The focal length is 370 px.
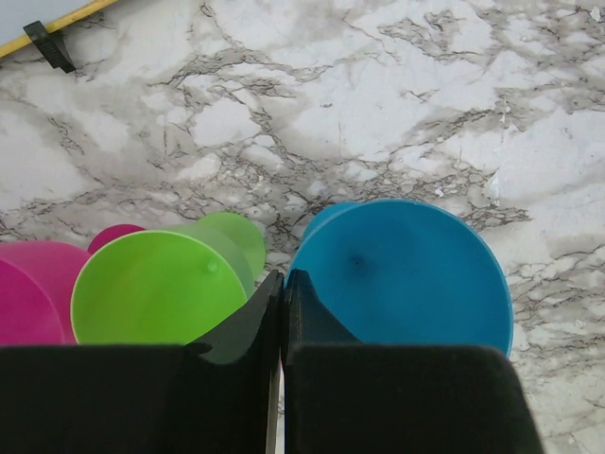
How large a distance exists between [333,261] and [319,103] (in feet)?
0.607

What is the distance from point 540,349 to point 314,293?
34.6cm

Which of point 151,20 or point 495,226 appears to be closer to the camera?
point 151,20

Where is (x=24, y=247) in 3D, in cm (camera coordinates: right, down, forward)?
(-14.5, 0.8, 18.9)

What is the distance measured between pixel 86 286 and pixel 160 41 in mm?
234

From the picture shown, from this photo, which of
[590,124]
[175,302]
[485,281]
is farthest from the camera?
[590,124]

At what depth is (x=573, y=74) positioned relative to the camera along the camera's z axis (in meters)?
0.327

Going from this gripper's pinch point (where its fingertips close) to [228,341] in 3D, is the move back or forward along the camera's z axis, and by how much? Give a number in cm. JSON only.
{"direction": "back", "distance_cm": 7.1}

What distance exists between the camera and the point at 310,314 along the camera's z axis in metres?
0.096

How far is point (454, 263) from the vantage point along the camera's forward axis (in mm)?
163

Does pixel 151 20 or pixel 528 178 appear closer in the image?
pixel 151 20

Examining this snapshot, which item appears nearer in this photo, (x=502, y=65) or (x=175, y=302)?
(x=175, y=302)

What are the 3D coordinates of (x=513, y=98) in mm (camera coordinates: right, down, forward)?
(186, -119, 328)

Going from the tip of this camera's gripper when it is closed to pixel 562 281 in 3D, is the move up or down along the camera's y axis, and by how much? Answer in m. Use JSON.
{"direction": "down", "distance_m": 0.029}

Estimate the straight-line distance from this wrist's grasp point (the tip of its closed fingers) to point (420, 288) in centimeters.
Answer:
6.9

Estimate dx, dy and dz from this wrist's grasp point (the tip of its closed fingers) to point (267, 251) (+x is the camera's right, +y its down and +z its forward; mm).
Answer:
(-27, -1, 187)

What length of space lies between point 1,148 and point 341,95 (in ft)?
0.981

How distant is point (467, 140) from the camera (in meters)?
0.331

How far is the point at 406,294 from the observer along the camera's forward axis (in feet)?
0.599

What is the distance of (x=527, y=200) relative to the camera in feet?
1.113

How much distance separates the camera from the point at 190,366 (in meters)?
0.034

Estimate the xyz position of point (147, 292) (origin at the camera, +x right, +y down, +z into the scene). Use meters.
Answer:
(-0.097, 0.037, 0.226)

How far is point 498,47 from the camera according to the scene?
32.2 centimetres

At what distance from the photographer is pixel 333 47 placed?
1.041 ft

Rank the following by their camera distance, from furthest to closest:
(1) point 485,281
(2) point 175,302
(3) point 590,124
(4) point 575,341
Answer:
(4) point 575,341, (3) point 590,124, (2) point 175,302, (1) point 485,281

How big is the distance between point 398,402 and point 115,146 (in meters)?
0.350

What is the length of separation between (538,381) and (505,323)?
29.8cm
